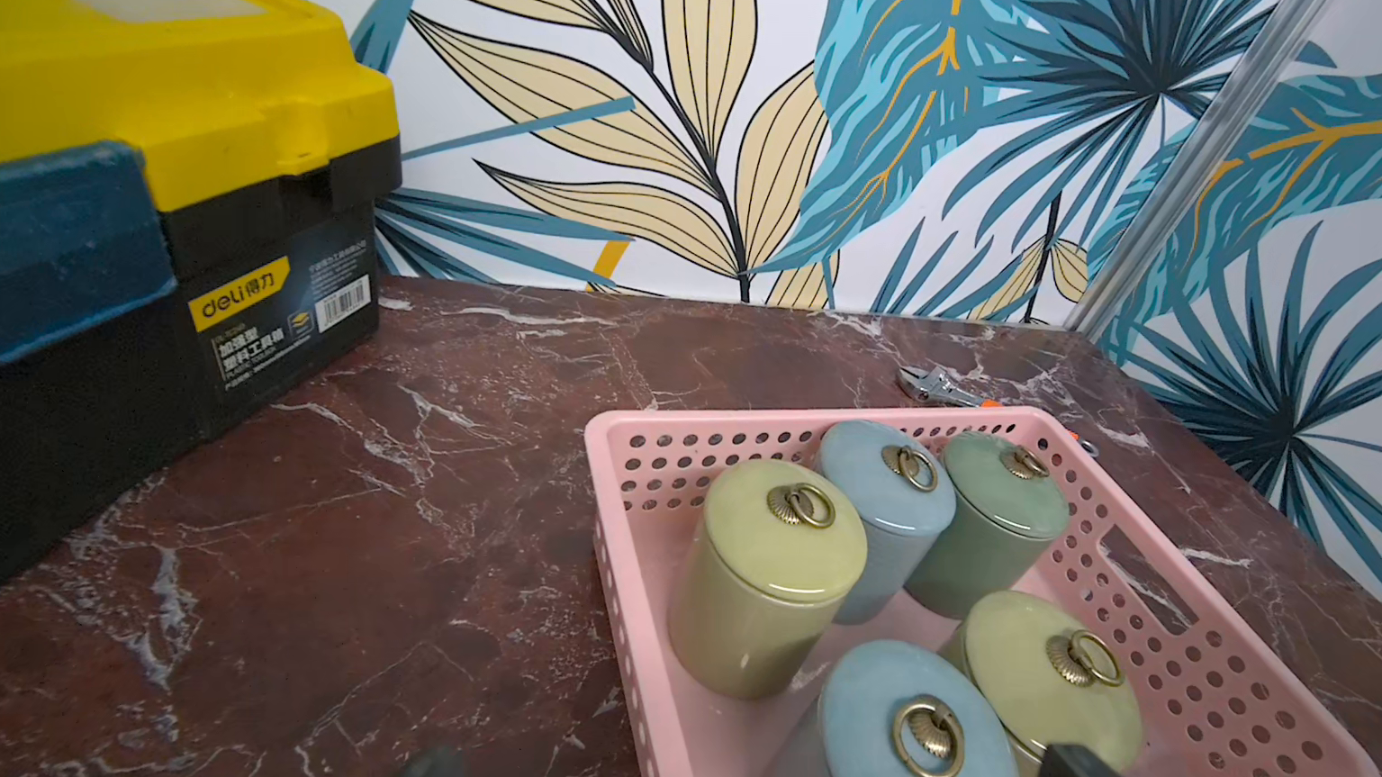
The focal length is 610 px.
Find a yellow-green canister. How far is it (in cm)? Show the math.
Pixel: (777, 549)
Edge pixels: (687, 555), (839, 606)
Size in pixels = √((839 − 687)² + (606 − 555)²) = 160 px
True size ≈ 7.1 cm
Distance from the camera = focal length × true size / size in pixels = 610 × 7.1 / 160 = 27.1 cm
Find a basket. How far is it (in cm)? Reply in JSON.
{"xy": [1251, 766], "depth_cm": 32.8}
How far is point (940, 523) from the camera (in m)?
0.32
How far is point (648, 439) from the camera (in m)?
0.32
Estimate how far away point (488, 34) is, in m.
0.42
